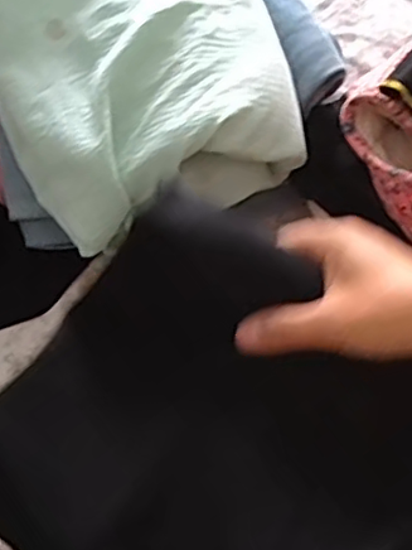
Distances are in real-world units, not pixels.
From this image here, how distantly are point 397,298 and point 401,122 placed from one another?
160mm

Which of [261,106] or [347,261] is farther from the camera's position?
[261,106]

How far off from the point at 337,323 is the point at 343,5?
38.4cm

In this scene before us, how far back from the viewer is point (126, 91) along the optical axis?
46.2cm

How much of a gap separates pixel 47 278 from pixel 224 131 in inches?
7.72

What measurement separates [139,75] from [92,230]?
105 millimetres

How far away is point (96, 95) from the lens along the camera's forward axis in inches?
18.05

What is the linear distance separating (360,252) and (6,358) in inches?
11.46

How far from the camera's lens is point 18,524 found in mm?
335

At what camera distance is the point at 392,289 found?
0.35 m

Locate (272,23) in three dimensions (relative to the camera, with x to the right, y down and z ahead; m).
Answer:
(0.048, -0.180, 0.515)

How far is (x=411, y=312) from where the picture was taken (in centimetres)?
34.5

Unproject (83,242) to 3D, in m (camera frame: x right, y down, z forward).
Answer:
(-0.081, -0.021, 0.473)

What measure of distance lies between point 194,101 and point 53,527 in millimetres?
267

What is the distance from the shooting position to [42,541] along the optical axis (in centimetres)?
33.5

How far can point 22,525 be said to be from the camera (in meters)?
0.34

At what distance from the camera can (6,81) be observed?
47.4cm

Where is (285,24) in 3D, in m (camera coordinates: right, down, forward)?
(0.058, -0.182, 0.524)

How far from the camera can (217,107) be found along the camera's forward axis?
1.481 ft
